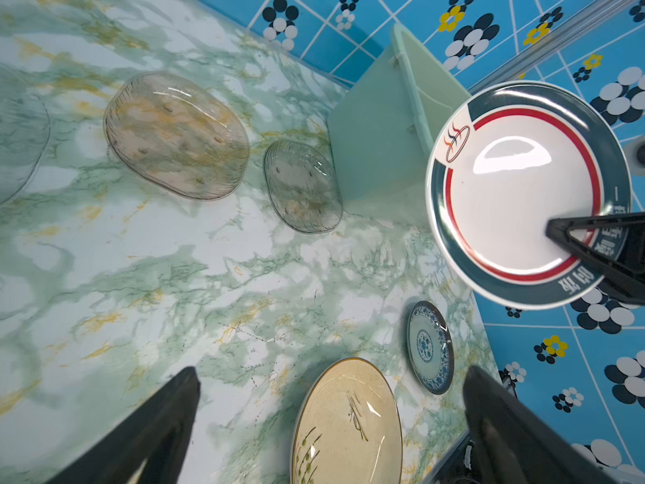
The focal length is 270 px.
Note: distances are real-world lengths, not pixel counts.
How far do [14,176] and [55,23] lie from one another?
16.7cm

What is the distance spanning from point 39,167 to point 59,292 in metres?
0.105

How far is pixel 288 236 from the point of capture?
1.296 ft

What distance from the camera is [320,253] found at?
42.8 cm

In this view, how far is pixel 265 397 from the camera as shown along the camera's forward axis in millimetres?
312

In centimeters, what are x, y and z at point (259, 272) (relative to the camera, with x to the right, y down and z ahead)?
(-8.0, 3.5, 34.8)

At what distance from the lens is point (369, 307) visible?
1.540ft

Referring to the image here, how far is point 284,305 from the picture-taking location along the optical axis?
359mm

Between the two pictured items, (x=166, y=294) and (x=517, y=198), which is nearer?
(x=517, y=198)

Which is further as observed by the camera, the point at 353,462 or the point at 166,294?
the point at 353,462

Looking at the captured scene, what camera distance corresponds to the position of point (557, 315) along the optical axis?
0.671 meters

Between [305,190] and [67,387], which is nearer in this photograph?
[67,387]

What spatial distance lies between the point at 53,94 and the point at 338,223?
376mm

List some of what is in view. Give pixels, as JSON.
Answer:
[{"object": "grey glass plate", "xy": [303, 186]}]

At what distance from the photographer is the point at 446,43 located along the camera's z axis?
62.7 centimetres

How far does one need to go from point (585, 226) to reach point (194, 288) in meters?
0.371

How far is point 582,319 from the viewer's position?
0.639 meters

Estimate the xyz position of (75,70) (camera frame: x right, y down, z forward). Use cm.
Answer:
(-25.5, -16.5, 27.3)
